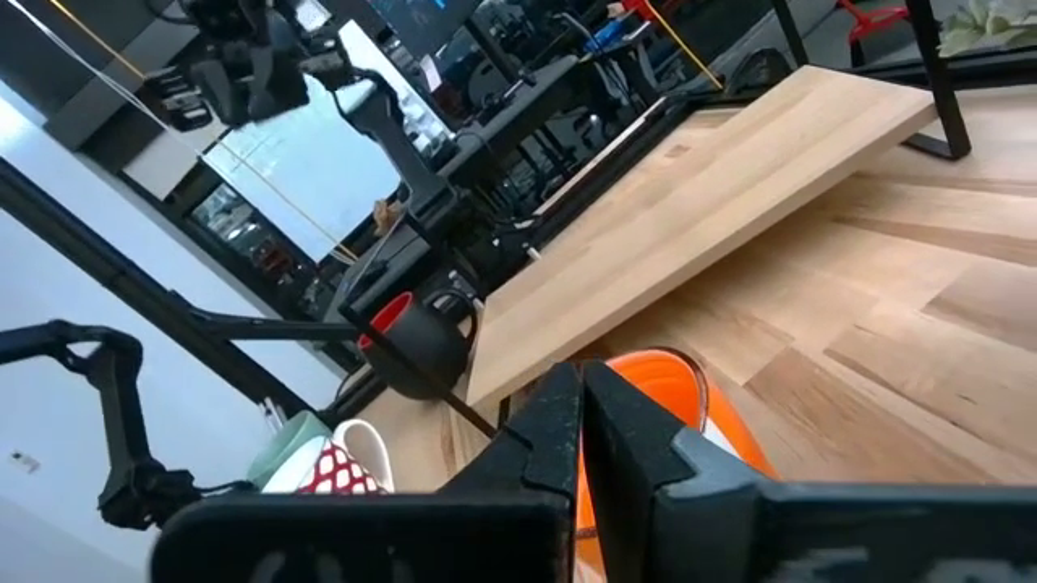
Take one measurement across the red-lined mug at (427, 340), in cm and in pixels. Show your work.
Real span ~ 11.7 cm
Opposite edges: (390, 303), (461, 374)
Apparent span = sqrt((461 - 390)**2 + (374 - 303)**2) = 100 px
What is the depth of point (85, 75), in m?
2.55
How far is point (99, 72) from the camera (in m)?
2.48
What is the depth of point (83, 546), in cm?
242.7
